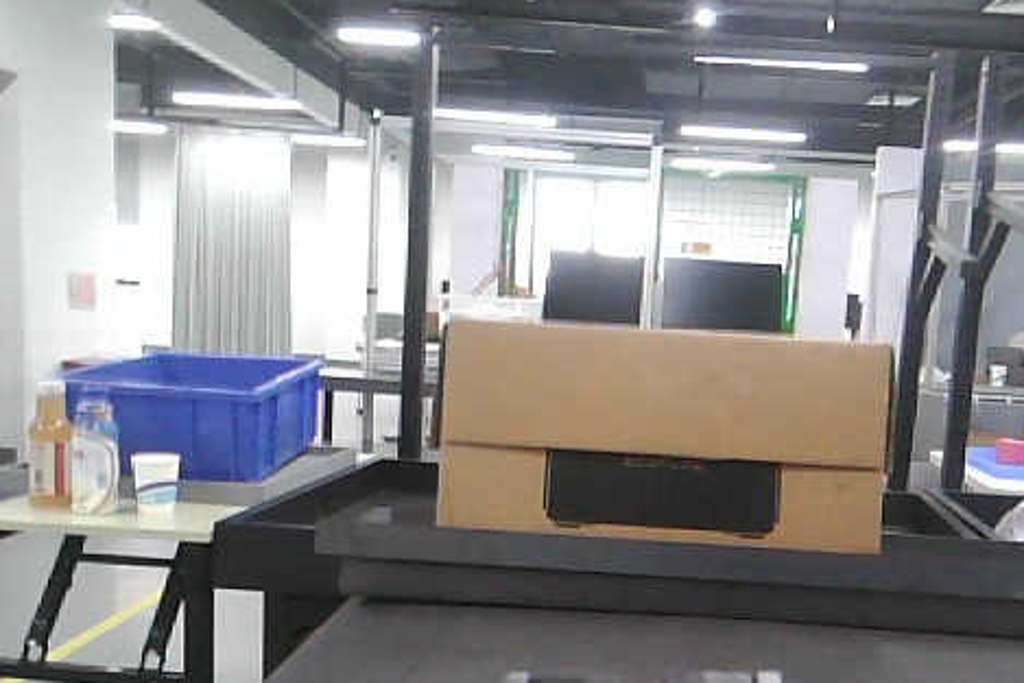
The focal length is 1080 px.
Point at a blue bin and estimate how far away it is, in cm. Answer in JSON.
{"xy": [193, 413], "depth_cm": 172.4}
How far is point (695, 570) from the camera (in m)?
1.143
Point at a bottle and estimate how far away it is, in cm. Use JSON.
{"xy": [51, 450], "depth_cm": 164.6}
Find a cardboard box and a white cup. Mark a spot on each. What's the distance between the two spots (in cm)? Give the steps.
Cardboard box: pixel (664, 430), depth ≈ 110.5 cm
White cup: pixel (156, 476), depth ≈ 164.5 cm
Difference across the image ≈ 75.3 cm
Depth difference = 164.5 - 110.5 = 54.0 cm
Straight-line distance = sqrt(difference across the image^2 + depth difference^2) = sqrt(75.3^2 + 54.0^2) = 92.7 cm
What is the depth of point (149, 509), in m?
1.641
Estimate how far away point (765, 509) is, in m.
1.130
